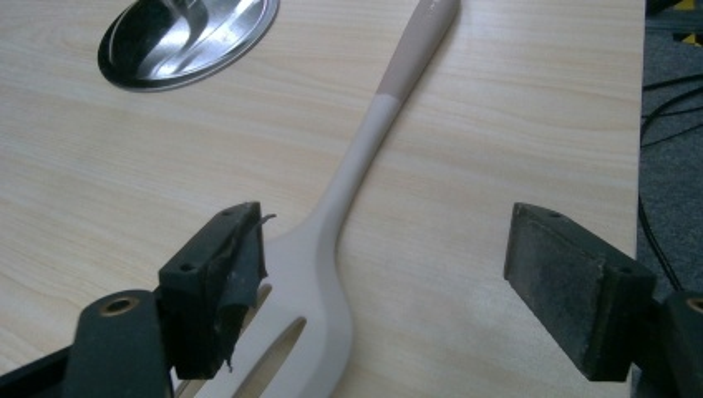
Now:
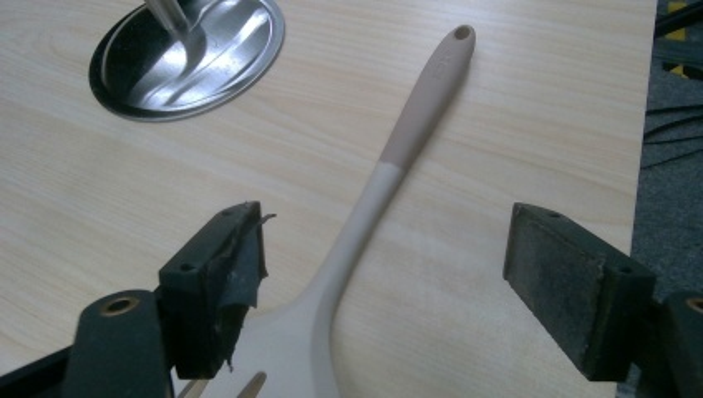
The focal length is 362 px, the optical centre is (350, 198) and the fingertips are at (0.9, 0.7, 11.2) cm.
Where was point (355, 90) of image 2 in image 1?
[348, 41]
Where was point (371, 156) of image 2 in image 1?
[365, 96]
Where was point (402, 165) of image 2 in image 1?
[398, 96]
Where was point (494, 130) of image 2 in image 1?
[490, 60]
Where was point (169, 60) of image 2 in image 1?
[174, 36]
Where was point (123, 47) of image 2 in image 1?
[127, 26]
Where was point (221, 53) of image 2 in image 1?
[221, 24]
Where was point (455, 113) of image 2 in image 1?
[448, 50]
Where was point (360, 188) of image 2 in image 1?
[358, 124]
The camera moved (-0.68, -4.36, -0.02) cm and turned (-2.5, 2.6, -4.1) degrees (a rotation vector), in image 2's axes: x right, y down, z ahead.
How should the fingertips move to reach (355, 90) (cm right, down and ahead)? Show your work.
In image 1: (348, 41)
Lens distortion: small
Corrected for the turn = (348, 41) rotated by (2.5, -2.6, 4.1) degrees = (343, 21)
Shift in y = 21 − 90 = -69 px
Pixels from centre = 21 − 198 = -177 px
Depth = (focal length × move down − pixels from centre × move ahead) ÷ shift = (362 × (-4.36) − (-177) × (-0.02)) ÷ (-69) = (-1578.32 − 3.54) ÷ (-69) = -1581.86 ÷ (-69) = 22.9 cm
Right of the camera = (x − centre x) × depth ÷ focal length = (355 − 350) × 22.9 ÷ 362 = 0.3 cm
Down from the camera = (y − centre y) × depth ÷ focal length = (90 − 198) × 22.9 ÷ 362 = -6.8 cm
Offset = (right, down, depth) − fingertips = (0.3, -6.8, 22.9) − (0.9, 0.7, 11.2) = (-0.6, -7.5, 11.7) cm
Between the fingers? no
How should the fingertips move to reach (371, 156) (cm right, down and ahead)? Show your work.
In image 1: (365, 96)
Lens distortion: small
Corrected for the turn = (365, 96) rotated by (2.5, -2.6, 4.1) degrees = (357, 80)
Shift in y = 80 − 156 = -76 px
Pixels from centre = 80 − 198 = -118 px
Depth = (focal length × move down − pixels from centre × move ahead) ÷ shift = (362 × (-4.36) − (-118) × (-0.02)) ÷ (-76) = (-1578.32 − 2.36) ÷ (-76) = -1580.68 ÷ (-76) = 20.8 cm
Right of the camera = (x − centre x) × depth ÷ focal length = (371 − 350) × 20.8 ÷ 362 = 1.2 cm
Down from the camera = (y − centre y) × depth ÷ focal length = (156 − 198) × 20.8 ÷ 362 = -2.4 cm
Offset = (right, down, depth) − fingertips = (1.2, -2.4, 20.8) − (0.9, 0.7, 11.2) = (0.3, -3.1, 9.6) cm
Between the fingers? no
